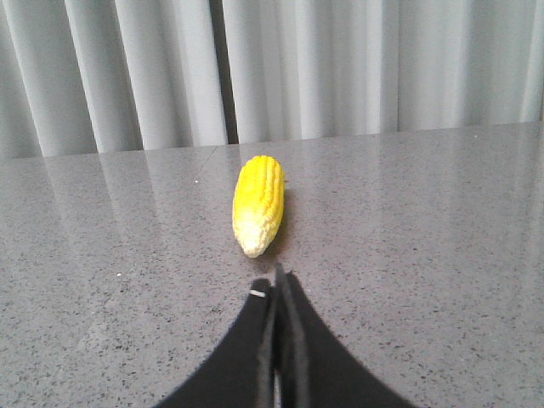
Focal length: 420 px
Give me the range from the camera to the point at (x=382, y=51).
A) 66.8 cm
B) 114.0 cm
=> A
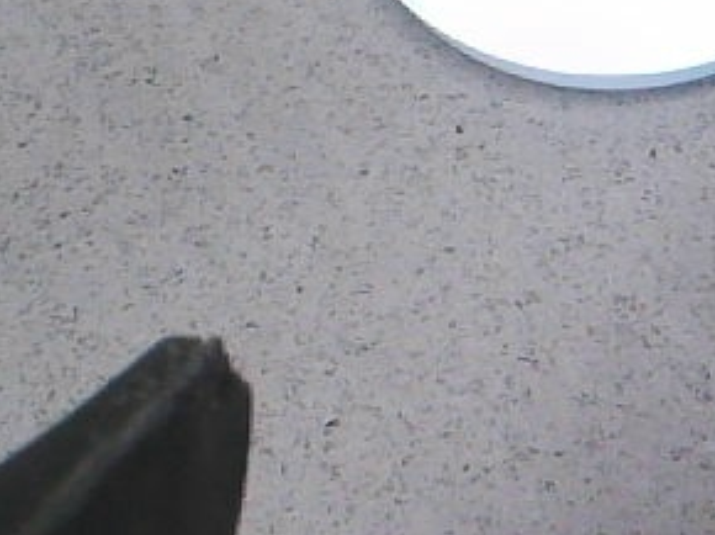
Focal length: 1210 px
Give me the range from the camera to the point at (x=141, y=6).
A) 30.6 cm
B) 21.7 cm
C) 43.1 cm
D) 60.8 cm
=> C
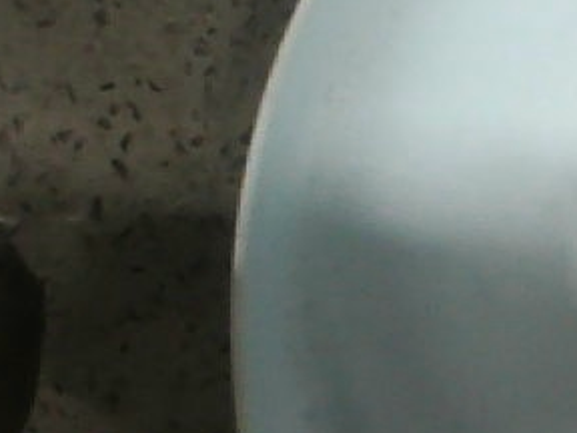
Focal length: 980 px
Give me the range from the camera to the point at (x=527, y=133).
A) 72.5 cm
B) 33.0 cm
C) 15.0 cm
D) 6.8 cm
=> C
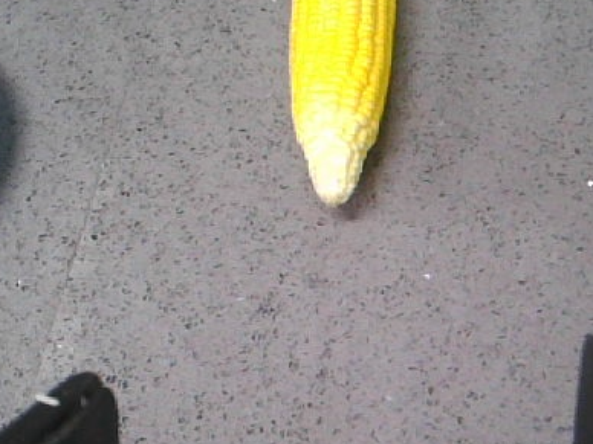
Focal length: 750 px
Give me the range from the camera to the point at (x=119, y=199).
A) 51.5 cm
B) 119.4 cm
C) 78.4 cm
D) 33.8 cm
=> D
